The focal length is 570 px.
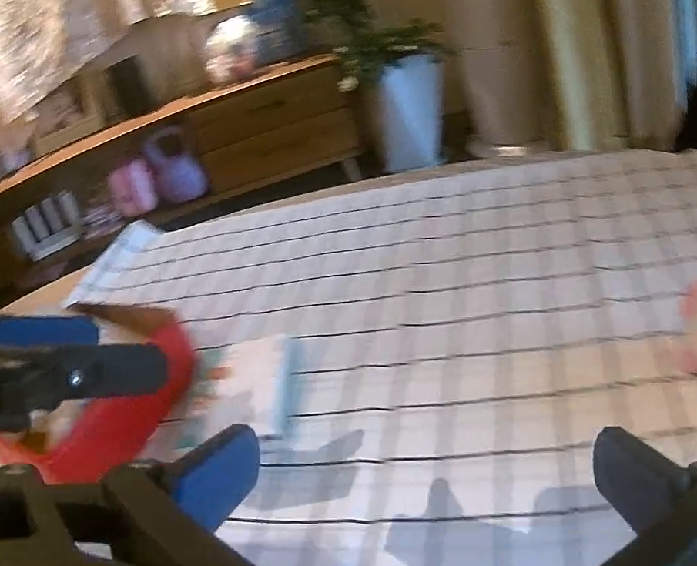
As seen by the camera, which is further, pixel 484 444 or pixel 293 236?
pixel 293 236

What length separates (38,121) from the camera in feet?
6.371

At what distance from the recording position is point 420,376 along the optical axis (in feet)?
1.354

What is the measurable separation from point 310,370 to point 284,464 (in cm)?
9.7

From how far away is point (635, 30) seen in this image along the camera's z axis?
4.497ft

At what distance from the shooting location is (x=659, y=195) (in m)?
0.524

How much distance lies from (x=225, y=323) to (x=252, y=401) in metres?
0.163

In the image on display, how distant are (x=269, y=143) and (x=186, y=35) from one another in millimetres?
591

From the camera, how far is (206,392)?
1.426 feet

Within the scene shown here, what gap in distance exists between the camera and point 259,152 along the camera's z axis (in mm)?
1817

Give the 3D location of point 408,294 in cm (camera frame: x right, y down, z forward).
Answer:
(5.3, 1.0, 50.5)

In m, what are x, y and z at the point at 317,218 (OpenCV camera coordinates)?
(-0.038, -0.079, 0.699)

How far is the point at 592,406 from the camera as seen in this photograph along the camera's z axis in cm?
33.6

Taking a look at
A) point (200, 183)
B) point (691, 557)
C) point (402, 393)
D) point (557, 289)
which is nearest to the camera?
point (691, 557)

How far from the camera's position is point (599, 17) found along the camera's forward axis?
4.594 feet

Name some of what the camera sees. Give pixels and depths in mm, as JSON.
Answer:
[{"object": "flat white packet", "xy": [273, 383], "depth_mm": 421}]

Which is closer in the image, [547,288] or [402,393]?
[402,393]

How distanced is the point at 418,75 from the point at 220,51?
2.154 feet
